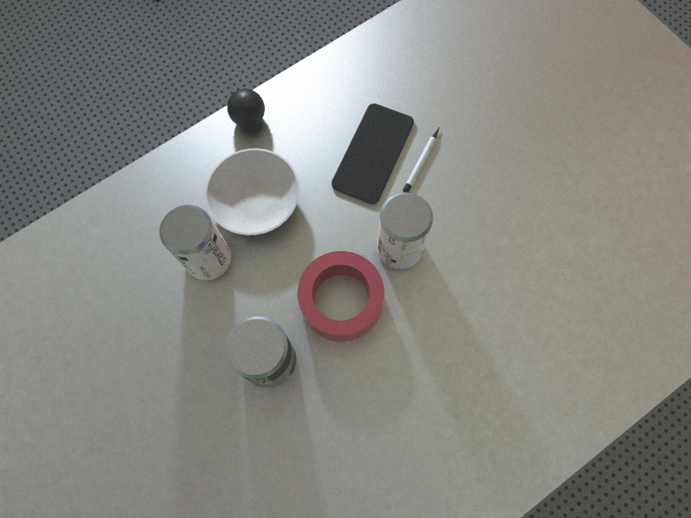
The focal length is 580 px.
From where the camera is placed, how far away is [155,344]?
0.796m

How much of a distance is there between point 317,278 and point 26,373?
416mm

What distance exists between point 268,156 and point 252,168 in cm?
3.3

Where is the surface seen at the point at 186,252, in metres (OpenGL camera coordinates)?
(-0.195, 0.008, -0.709)

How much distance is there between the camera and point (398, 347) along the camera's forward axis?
31.04 inches

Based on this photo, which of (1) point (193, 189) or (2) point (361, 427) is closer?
(2) point (361, 427)

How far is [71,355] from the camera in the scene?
79.4 cm

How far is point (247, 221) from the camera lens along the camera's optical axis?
0.845 meters

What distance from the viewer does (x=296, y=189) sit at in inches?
32.70

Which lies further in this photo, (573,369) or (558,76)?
(558,76)

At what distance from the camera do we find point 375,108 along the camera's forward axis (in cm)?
89.5

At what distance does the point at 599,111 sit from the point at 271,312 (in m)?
0.586

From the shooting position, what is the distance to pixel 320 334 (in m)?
0.779

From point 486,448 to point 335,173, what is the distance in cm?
43.9

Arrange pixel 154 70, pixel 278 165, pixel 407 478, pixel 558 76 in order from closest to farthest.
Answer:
pixel 407 478 < pixel 278 165 < pixel 558 76 < pixel 154 70

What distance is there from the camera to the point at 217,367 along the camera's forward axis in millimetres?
785

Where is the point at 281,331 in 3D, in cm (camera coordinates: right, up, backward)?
(-7.6, -8.6, -68.8)
